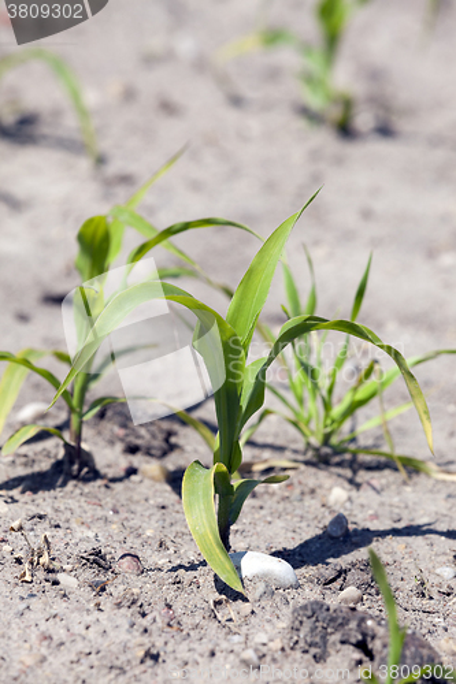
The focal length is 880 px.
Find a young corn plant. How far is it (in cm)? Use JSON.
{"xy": [232, 387], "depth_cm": 39.6}
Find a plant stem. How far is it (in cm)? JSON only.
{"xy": [78, 415], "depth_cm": 46.8}
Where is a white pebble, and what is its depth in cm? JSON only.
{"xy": [264, 569], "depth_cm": 40.8}
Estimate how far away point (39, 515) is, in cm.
44.3
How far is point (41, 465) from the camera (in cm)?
49.0
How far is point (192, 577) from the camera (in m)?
0.411
